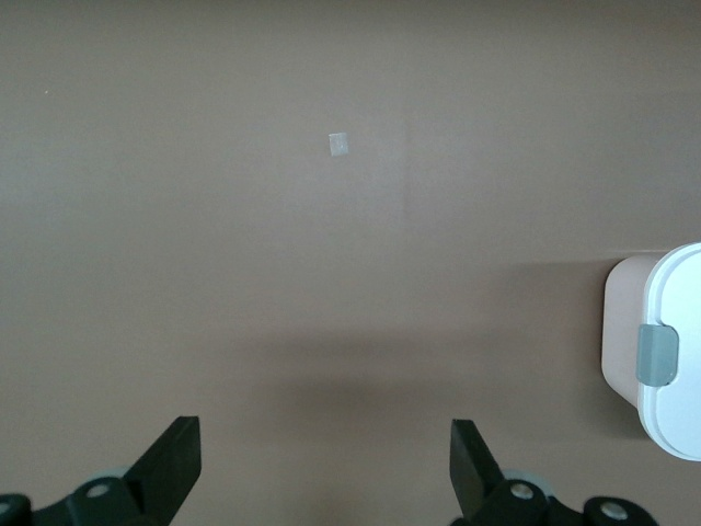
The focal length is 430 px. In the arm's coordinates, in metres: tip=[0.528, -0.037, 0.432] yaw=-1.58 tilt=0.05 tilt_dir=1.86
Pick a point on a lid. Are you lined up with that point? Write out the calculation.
Lid: pixel (670, 331)
Going straight down, the gripper lands at: (361, 283)
Gap right in the image ≈ 0.322 m
Gap up in the image ≈ -0.038 m
Image right, in the arm's axes = (cos(yaw), sin(yaw)) = (cos(-1.58), sin(-1.58)) = (-0.009, -1.000)
Image up, in the arm's axes = (-sin(yaw), cos(yaw)) = (1.000, -0.009)
Move = gap right × image right + gap up × image up = 0.322 × (-0.009, -1.000) + (-0.038) × (1.000, -0.009) = (-0.041, -0.322) m
New position = tip + move = (0.528, -0.037) + (-0.041, -0.322) = (0.487, -0.359) m
Distance to move = √((-0.041)² + (-0.322)²) = 0.325 m
Lined up (within 0.02 m)? 0.325 ≥ 0.02, so no
